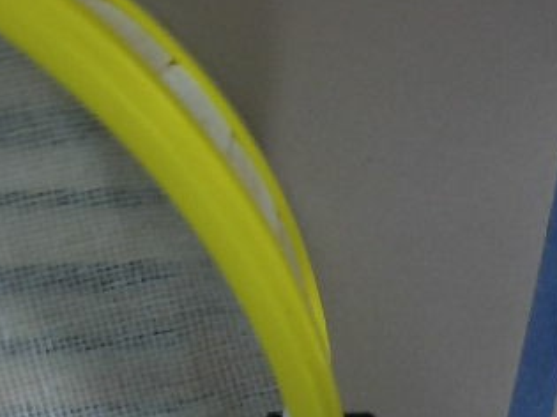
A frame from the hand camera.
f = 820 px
Input: Report the depth value at the surface at (223, 364). I need it in inches. Just the number.
Output: 6.4
Input: What's the camera depth reading for the surface at (0, 174), in inches? Just the number.
Output: 6.4
Input: Estimate how far from the lens the surface at (319, 140) is. I need it in inches. Just the number.
Output: 6.9
Input: Give the depth of the surface at (121, 110) relative to the camera. I need it in inches. Just the number.
Output: 4.3
Input: Where along the depth axis is the surface at (384, 276), counting from the camera, in inches? Just the number.
Output: 7.2
Input: Compute the depth of the surface at (326, 172) in camera coordinates. I need it in inches. Just the number.
Output: 7.0
Input: depth from camera for the surface at (7, 318)
I need it in inches. Just the number.
Output: 6.7
Input: Tell me how far it is between the surface at (7, 318) and the surface at (326, 172). I need it in inches. Just the number.
Output: 2.9
